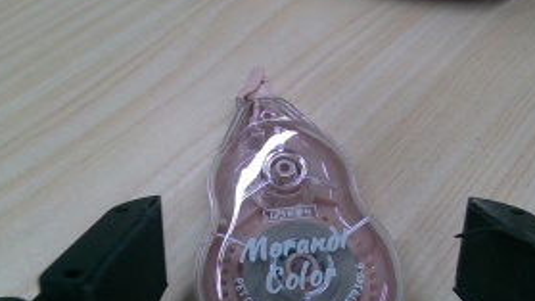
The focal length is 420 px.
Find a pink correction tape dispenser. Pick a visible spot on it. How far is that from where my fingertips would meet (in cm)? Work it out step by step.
Where the fingertips would meet: at (311, 229), depth: about 11.4 cm
Pink correction tape dispenser: at (300, 292), depth: about 10.1 cm
Forward = object depth - fingertip depth = 10.1 - 11.4 = -1.3 cm
Right of the fingertips: about -0.4 cm
Down from the fingertips: about 1.5 cm
Total distance = sqrt(forward^2 + right^2 + down^2) = sqrt((-1.3)^2 + (-0.4)^2 + 1.5^2) = 2.0 cm
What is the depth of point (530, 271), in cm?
7.3
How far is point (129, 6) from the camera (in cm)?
16.3
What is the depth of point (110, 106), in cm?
14.0
